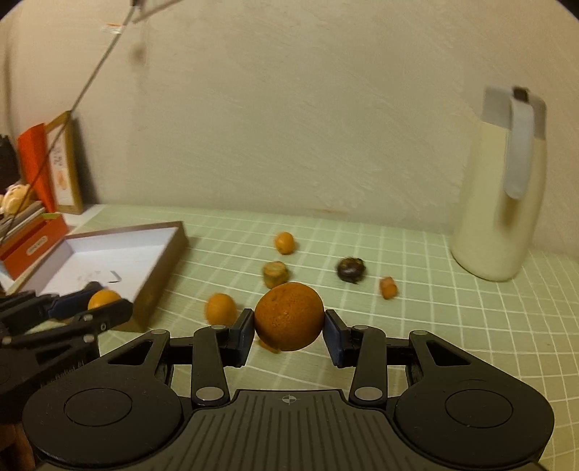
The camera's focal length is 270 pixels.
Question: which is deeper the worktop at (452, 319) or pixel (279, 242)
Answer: Pixel (279, 242).

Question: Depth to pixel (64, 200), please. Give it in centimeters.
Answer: About 70.0 centimeters.

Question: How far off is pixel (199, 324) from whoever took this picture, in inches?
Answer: About 12.2 inches.

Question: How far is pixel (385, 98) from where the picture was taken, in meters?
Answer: About 0.363 meters.

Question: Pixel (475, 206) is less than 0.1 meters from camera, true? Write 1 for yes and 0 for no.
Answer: 0

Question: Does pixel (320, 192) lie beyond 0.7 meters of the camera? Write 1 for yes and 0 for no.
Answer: 0

